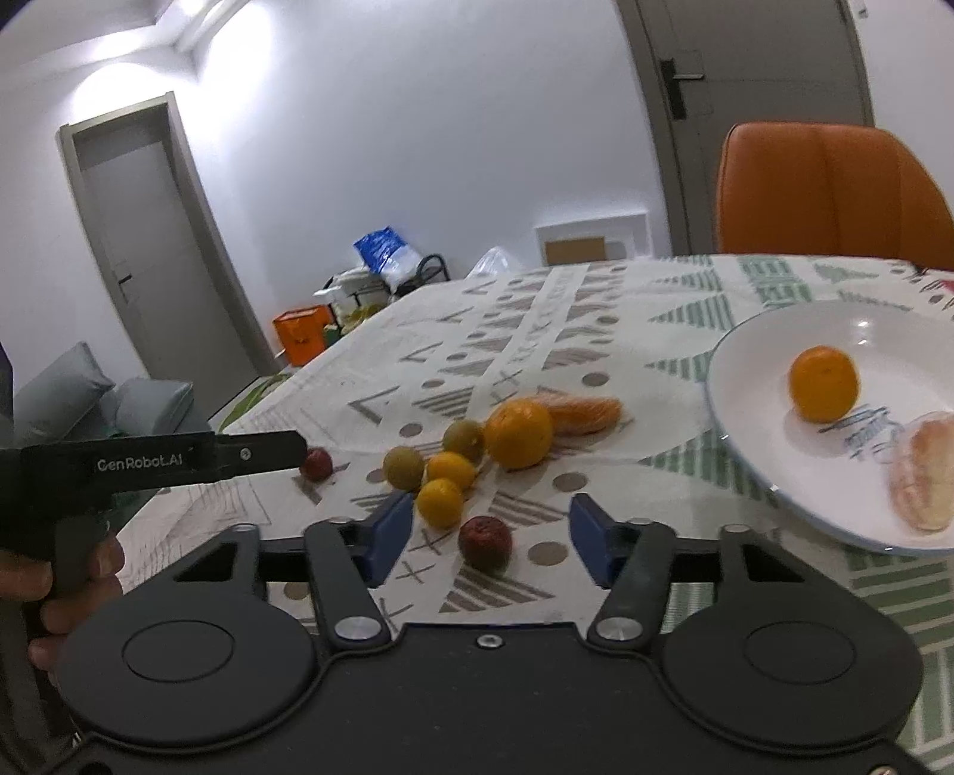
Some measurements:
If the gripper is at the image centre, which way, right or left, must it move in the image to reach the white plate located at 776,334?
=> Right
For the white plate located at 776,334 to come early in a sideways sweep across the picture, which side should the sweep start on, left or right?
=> Right
